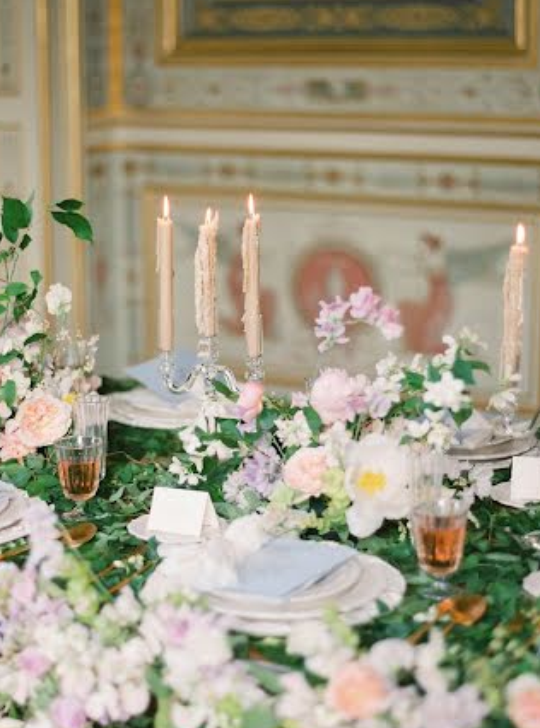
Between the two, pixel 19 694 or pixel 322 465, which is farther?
pixel 322 465

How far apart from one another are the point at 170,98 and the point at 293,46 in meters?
0.49

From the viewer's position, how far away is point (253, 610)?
166 cm

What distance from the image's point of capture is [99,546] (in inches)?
75.5

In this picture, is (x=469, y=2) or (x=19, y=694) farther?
(x=469, y=2)

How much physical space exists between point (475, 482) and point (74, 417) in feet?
2.00

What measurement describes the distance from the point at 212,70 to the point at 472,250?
1082 mm

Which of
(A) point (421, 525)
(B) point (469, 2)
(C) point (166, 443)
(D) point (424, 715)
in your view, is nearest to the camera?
(D) point (424, 715)

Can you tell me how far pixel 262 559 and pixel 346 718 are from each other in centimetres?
40

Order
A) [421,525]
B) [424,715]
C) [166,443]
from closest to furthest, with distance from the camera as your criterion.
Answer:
[424,715], [421,525], [166,443]

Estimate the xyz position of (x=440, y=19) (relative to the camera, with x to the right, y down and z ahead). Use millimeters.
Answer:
(526, -1066, 4527)

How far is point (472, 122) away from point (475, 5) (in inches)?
13.9

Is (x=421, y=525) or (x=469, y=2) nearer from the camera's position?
(x=421, y=525)

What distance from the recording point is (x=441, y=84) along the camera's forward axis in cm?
454

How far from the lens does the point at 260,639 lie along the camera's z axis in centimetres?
162

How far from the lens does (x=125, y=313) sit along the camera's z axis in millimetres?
5181

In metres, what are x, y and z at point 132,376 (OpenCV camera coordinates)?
(-0.26, 0.02, 2.77)

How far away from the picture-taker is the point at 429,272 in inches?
183

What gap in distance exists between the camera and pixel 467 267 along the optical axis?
4582 millimetres

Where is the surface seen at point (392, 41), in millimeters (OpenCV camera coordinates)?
(385, -1013, 4598)

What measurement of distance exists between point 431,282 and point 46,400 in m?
2.59

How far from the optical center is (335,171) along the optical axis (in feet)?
15.5

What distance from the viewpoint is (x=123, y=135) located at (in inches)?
198
